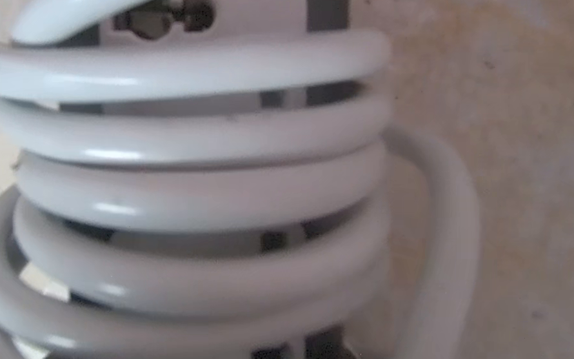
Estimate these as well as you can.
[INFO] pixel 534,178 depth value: 0.122m
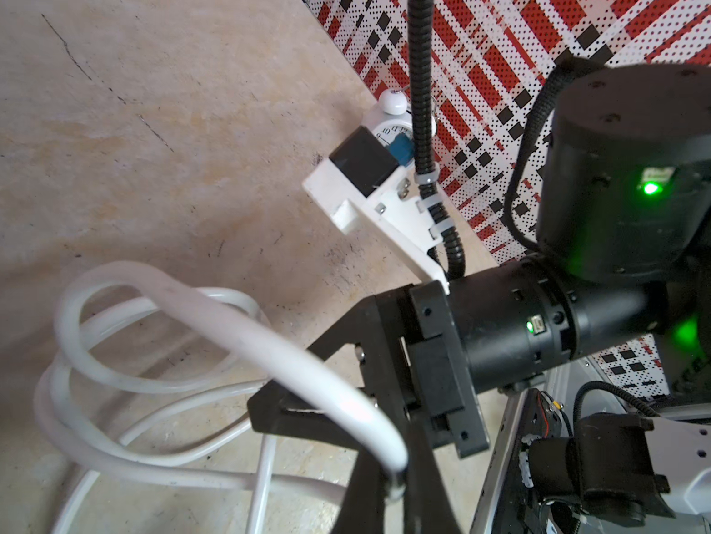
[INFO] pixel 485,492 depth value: 0.339m
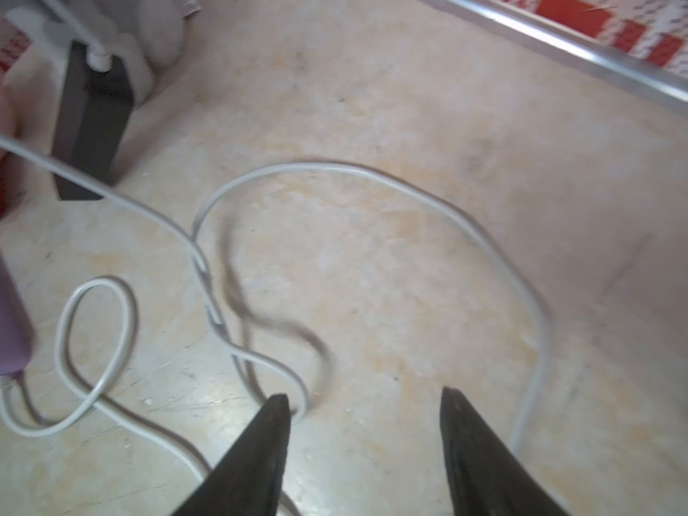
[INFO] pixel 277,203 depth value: 0.291m
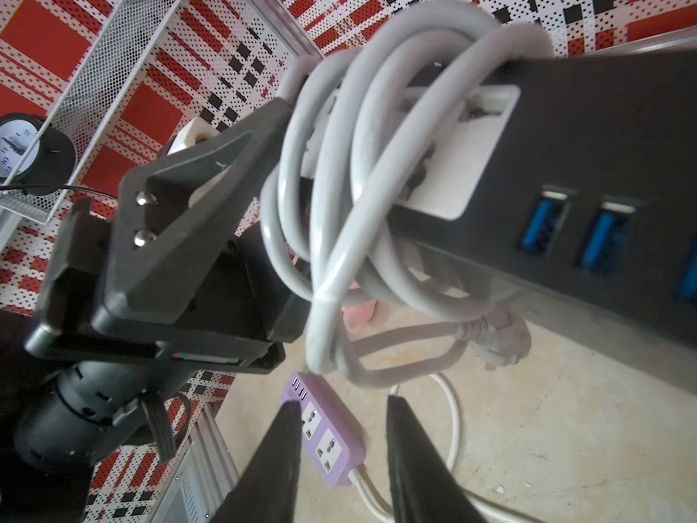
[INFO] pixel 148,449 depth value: 0.606m
